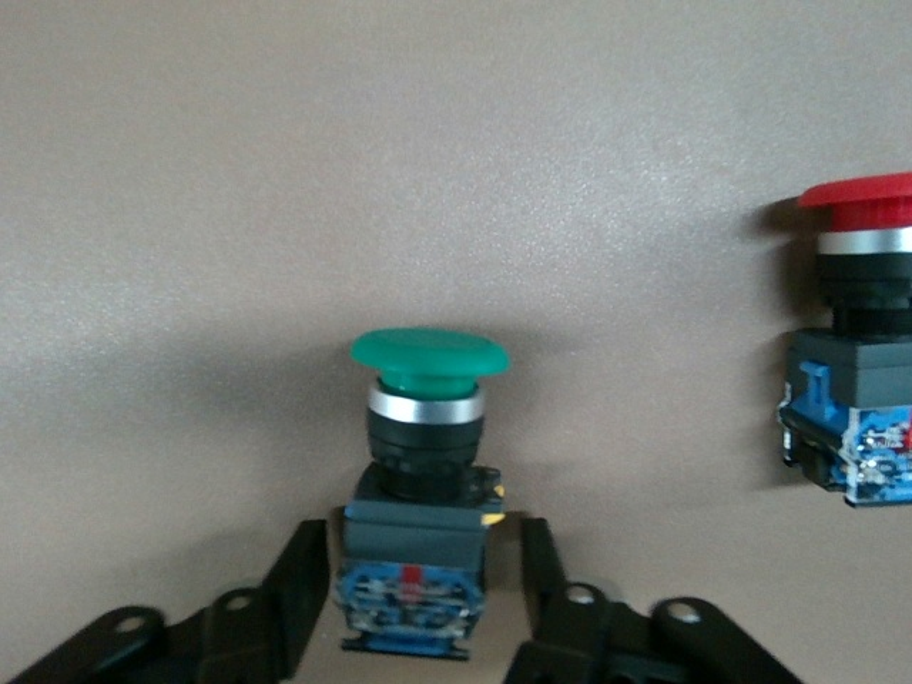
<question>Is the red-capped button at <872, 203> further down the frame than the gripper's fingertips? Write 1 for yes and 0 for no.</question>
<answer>0.</answer>
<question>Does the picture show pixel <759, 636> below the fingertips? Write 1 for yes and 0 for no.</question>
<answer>1.</answer>
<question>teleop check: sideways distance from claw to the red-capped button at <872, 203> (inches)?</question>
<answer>4.1 inches right or so.</answer>
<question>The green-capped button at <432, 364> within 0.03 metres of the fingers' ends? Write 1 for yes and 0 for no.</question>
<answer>0</answer>
